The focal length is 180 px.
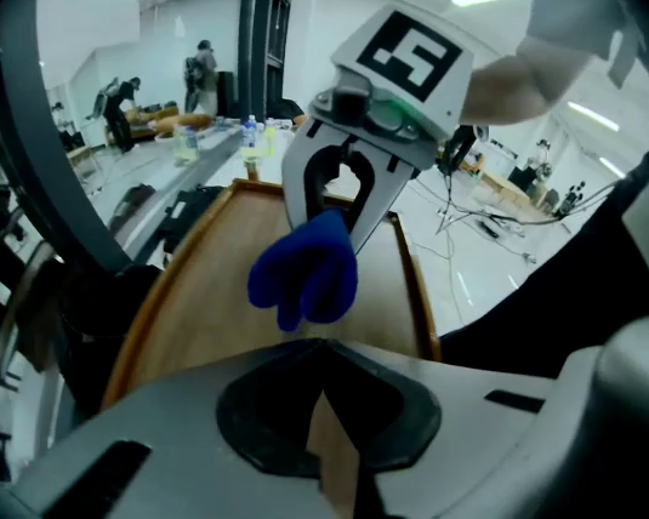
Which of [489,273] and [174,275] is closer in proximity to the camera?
[174,275]

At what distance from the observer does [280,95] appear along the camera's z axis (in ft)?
5.660

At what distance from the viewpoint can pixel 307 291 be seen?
0.094 metres

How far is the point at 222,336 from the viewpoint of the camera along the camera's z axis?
0.149 meters

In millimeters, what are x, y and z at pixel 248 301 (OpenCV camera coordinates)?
(-77, 43, 176)

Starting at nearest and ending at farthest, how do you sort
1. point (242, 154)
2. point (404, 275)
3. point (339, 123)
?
point (339, 123)
point (404, 275)
point (242, 154)

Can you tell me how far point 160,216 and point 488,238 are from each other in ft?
8.598

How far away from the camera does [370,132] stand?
0.117 m

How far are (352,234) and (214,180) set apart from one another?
3.069 feet

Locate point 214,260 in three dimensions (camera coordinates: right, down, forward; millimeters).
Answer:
(-128, 2, 192)

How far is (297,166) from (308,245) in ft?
0.252

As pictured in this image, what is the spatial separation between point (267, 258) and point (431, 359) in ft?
0.601

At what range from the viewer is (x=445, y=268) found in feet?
4.039

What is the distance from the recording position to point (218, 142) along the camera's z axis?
3.373 ft

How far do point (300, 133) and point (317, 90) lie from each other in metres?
2.889

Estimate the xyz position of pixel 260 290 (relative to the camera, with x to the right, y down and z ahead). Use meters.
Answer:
(-0.040, 0.019, 0.109)

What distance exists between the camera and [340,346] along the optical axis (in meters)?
0.104

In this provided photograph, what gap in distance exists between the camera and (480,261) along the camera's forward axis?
1.359m

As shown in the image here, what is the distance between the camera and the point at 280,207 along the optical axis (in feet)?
0.885

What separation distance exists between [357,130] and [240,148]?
128.1 cm

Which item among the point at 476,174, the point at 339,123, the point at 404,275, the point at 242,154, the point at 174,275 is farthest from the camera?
the point at 476,174

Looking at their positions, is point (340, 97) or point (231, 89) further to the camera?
point (231, 89)

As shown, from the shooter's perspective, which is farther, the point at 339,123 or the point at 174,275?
the point at 174,275
